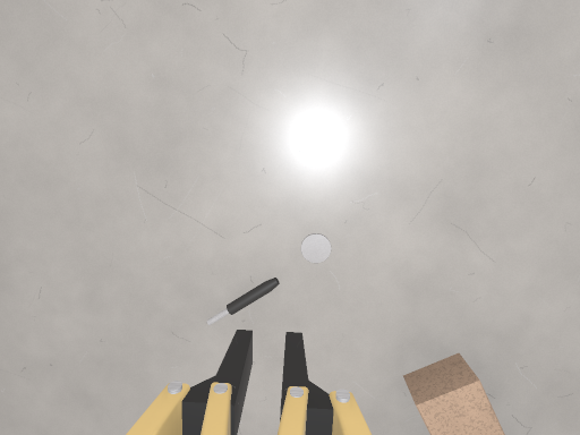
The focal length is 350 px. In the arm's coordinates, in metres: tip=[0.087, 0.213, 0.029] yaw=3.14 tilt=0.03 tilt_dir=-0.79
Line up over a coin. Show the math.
Coin: pixel (316, 248)
Going straight down, the gripper lands at: (281, 286)
Offset right in the image: about 0.023 m
Offset up in the image: about 0.028 m
Image right, in the arm's axes = (cos(yaw), sin(yaw)) = (cos(3.14), sin(3.14)) = (-1.000, 0.002)
Image up, in the arm's axes = (-sin(yaw), cos(yaw)) = (-0.002, -1.000)
Move = offset right * image right + offset up * image up = 0.023 * (-1.000, 0.002) + 0.028 * (-0.002, -1.000) = (-0.023, -0.028) m
Target = tip + move = (0.087, 0.213) + (-0.023, -0.028) = (0.064, 0.185) m
Length of the move = sqrt((-0.023)^2 + (-0.028)^2) = 0.036 m
Lined up to begin with (within 0.02 m)? 0.036 >= 0.02, so no
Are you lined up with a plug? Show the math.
Plug: pixel (246, 299)
Going straight down, the gripper lands at: (281, 286)
Offset right in the image: about -0.021 m
Offset up in the image: about -0.007 m
Image right, in the arm's axes = (cos(yaw), sin(yaw)) = (cos(3.14), sin(3.14)) = (-1.000, 0.002)
Image up, in the arm's axes = (-sin(yaw), cos(yaw)) = (-0.002, -1.000)
Move = offset right * image right + offset up * image up = -0.021 * (-1.000, 0.002) + (-0.007) * (-0.002, -1.000) = (0.021, 0.007) m
Target = tip + move = (0.087, 0.213) + (0.021, 0.007) = (0.108, 0.220) m
Length of the move = sqrt(0.021^2 + 0.007^2) = 0.022 m
Lined up (within 0.02 m)? 0.022 >= 0.02, so no
